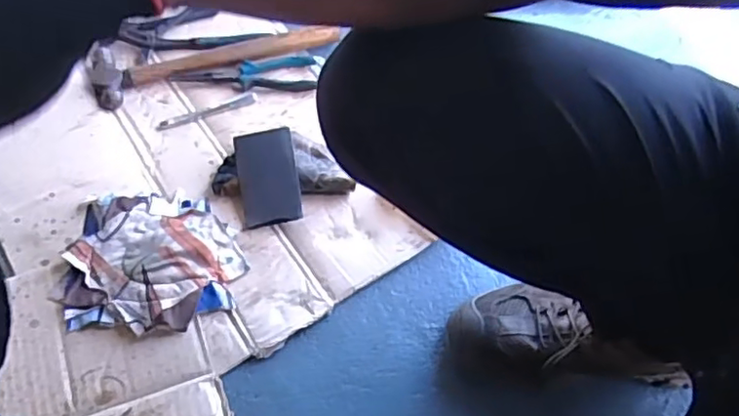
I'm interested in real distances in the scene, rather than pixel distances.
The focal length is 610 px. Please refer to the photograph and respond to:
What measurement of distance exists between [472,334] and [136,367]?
334mm

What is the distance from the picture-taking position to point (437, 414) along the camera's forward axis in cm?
63.5

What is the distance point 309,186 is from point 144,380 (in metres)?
0.281

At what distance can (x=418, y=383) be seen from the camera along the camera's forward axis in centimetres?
64.8

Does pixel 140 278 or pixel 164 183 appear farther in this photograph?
pixel 164 183

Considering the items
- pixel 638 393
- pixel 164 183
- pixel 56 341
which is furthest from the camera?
pixel 164 183

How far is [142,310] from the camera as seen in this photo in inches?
24.53

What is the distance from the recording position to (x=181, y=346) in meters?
0.614

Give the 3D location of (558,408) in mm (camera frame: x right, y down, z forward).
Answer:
(199, 212, 644)

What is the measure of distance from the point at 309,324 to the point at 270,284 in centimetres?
6.2

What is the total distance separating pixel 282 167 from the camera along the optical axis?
73.5 cm

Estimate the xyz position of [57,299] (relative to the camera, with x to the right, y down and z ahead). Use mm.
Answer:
(-321, 94, 626)

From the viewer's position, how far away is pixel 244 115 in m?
0.806

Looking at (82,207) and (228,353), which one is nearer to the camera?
(228,353)

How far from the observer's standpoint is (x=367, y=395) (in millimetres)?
635

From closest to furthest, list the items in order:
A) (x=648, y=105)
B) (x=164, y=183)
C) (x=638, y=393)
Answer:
(x=648, y=105) → (x=638, y=393) → (x=164, y=183)

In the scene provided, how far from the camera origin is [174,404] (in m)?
0.585

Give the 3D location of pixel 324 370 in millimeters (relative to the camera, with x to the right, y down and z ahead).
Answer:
(-48, 170, 639)

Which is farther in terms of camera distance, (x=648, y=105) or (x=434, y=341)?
(x=434, y=341)

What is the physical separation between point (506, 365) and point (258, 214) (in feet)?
1.054

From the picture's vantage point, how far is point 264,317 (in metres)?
0.651
